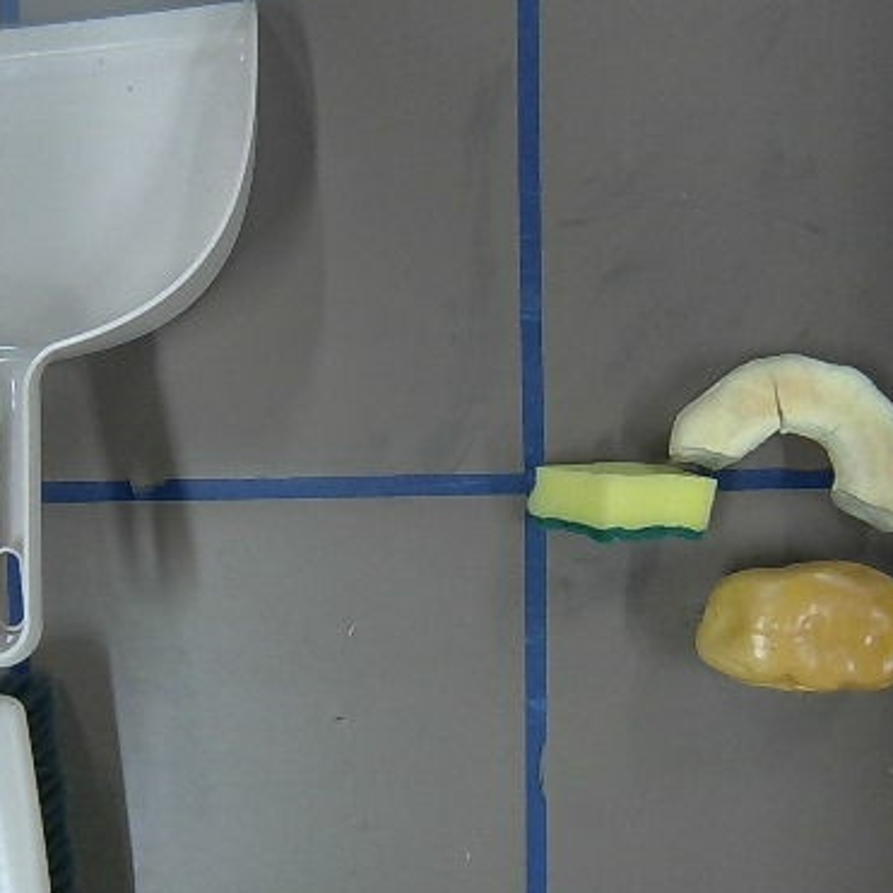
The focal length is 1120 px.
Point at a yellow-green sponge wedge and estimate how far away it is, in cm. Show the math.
Position in the image: (602, 499)
Endpoints: (528, 501), (711, 501)
Apparent size = 711 − 528 = 183 px
Real size ≈ 8.1 cm
Depth = focal length × real size ÷ apparent size = 1120 × 8.1 ÷ 183 = 49.6 cm
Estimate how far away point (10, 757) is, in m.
0.476
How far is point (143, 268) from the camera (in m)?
0.518
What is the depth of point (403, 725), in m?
0.529
